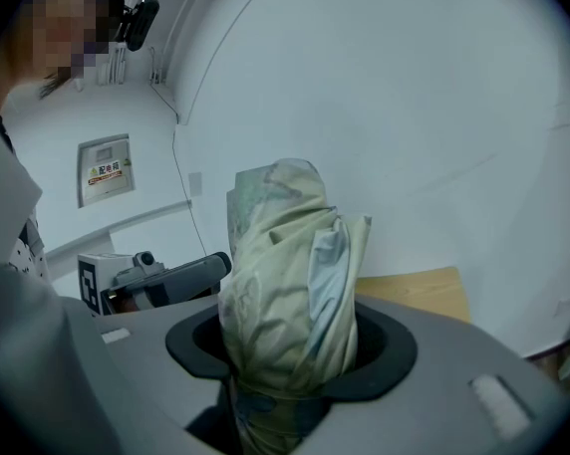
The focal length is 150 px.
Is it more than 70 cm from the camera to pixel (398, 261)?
No
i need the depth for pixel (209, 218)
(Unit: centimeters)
Pixel (209, 218) sits about 116.2 cm away.
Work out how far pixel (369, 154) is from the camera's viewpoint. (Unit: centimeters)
Estimated at 33.5 cm.
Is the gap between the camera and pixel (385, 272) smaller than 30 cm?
No
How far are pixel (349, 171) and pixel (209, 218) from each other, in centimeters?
roughly 112.1 cm
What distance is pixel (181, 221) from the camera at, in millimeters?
Somewhere near 1032 mm.
